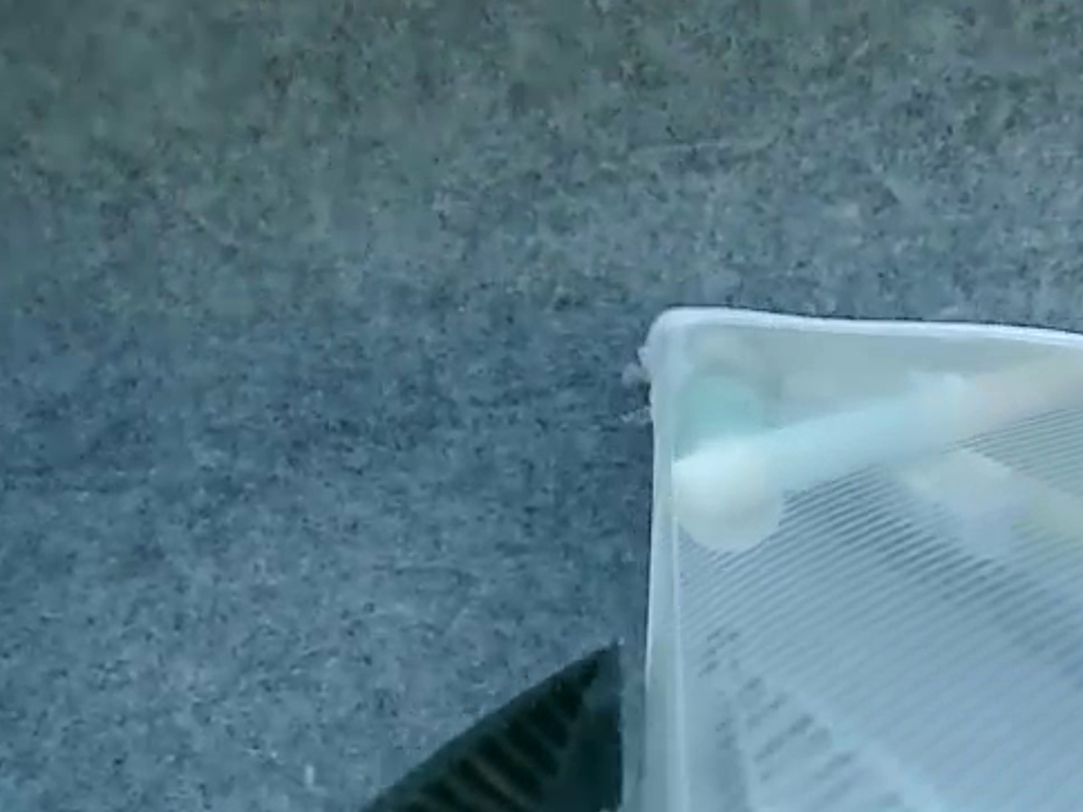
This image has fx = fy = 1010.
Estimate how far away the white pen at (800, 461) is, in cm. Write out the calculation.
Real size ≈ 9.7 cm
Edges: (677, 518), (1002, 369)
Size in pixels = √((1002 − 677)² + (518 − 369)²) = 358 px
Distance = focal length × real size ÷ size in pixels = 1010 × 9.7 ÷ 358 = 27.4 cm
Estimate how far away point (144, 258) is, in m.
0.280
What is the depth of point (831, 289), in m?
0.274
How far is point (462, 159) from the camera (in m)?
0.280
